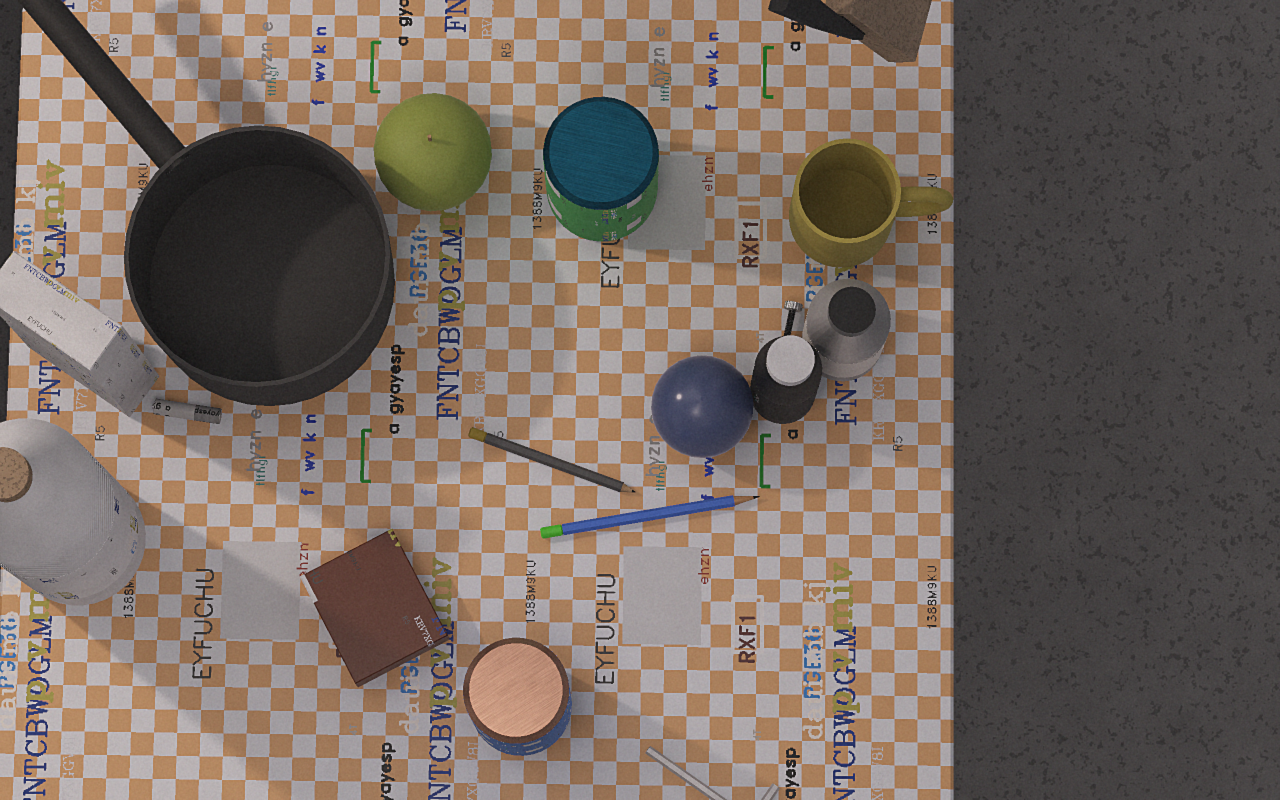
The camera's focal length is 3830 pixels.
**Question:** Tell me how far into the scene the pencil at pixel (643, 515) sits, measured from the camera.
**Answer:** 2.51 meters

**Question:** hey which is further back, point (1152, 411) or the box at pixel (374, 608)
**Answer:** point (1152, 411)

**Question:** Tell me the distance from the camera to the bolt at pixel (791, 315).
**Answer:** 2.53 meters

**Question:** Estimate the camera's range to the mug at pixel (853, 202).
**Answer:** 2.55 meters

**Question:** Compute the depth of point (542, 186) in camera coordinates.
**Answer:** 2.55 meters

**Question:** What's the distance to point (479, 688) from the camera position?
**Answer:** 2.38 meters

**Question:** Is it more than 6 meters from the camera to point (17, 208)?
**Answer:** nope

